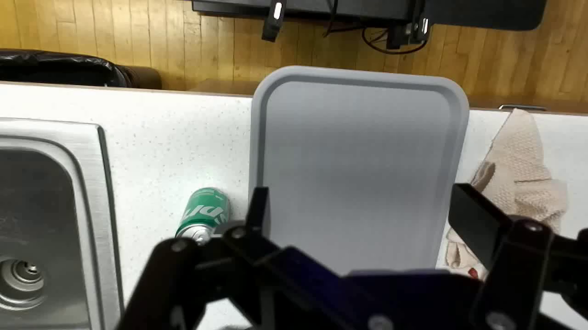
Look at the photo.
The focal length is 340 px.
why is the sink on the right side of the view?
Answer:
It's not, it's on the left.
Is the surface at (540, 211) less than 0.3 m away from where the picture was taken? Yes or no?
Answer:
no
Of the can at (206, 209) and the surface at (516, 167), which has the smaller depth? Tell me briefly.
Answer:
The can at (206, 209) is nearer.
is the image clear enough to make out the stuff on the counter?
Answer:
Yes, the counter is well lit and mostly sharp, though the gripper parts up close are very dark.
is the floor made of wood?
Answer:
Yes, looks like wood planks.
